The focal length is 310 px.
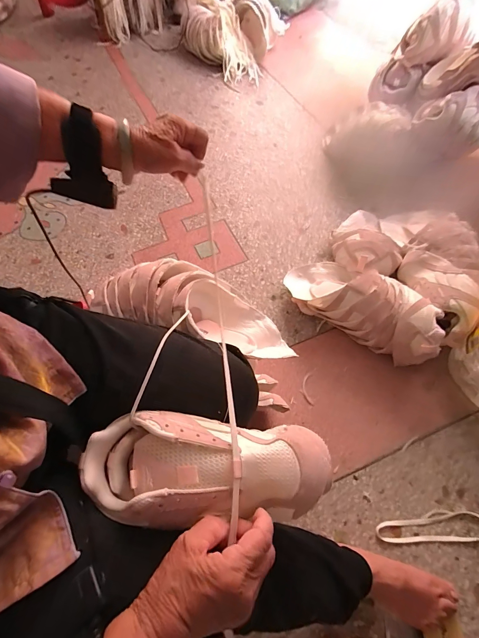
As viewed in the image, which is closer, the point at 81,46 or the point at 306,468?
the point at 306,468

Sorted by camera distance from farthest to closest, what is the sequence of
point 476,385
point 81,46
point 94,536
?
point 81,46
point 476,385
point 94,536

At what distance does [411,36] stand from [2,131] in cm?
117.4

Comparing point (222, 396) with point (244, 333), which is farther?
point (244, 333)

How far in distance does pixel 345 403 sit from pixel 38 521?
2.071ft

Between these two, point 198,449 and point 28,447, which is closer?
point 28,447

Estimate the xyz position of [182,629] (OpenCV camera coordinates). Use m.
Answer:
(-0.040, 0.220, 0.200)

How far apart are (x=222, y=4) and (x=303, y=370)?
1571 mm

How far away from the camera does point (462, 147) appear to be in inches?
41.61

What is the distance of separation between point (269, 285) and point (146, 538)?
70.6cm

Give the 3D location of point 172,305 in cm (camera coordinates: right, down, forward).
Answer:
(-11.2, -2.0, 50.8)

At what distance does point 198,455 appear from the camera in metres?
0.290

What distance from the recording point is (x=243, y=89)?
1.380 meters

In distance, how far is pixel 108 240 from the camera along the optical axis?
3.128ft

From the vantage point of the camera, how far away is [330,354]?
778 millimetres

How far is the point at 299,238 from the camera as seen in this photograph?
970mm

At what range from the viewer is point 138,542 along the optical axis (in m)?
0.267

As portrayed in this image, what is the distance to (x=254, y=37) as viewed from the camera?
142.9 cm

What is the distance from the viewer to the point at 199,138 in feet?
1.268

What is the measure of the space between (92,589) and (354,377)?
658mm

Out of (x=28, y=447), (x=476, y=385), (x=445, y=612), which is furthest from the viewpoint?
(x=476, y=385)

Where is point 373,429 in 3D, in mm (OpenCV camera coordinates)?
(287, 244, 688)

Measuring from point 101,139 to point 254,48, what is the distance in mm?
1462
